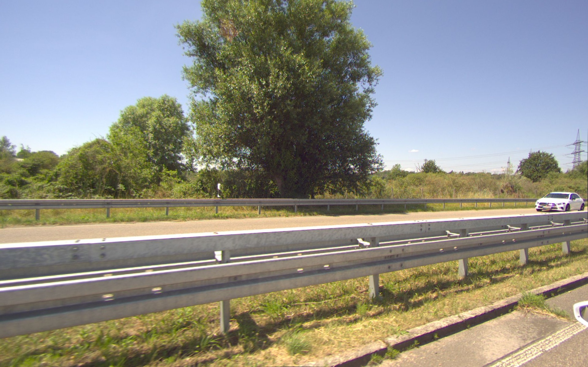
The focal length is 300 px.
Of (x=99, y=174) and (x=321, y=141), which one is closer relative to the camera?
(x=99, y=174)

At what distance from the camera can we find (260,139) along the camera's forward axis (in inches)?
594

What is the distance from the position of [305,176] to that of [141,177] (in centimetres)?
970

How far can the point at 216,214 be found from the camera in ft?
41.0

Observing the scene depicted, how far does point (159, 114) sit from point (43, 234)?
952 inches

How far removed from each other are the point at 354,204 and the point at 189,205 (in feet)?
29.0

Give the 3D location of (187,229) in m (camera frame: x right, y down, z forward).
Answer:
(-3.38, 1.30, 9.36)

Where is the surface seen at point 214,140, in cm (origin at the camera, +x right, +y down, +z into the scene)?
(-443, -236, 1625)

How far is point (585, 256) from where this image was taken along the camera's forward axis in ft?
19.8

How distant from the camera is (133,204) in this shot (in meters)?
11.4

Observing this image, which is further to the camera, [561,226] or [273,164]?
[273,164]

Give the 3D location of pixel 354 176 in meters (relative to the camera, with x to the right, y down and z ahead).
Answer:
(3.83, -0.59, 20.00)

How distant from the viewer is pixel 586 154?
74610mm

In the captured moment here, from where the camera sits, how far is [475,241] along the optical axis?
4775mm

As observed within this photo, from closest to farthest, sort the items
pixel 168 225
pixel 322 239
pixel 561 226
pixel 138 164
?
pixel 322 239 < pixel 561 226 < pixel 168 225 < pixel 138 164

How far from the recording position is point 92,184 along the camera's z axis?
14071mm

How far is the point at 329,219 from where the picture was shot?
12.4m

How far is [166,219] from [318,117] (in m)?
9.80

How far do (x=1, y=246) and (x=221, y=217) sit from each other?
21.4 feet

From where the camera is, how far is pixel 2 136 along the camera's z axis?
69193 mm

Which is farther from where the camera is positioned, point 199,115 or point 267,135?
point 199,115

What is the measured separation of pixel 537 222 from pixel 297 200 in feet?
32.1

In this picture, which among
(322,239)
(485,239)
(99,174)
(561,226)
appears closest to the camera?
(322,239)
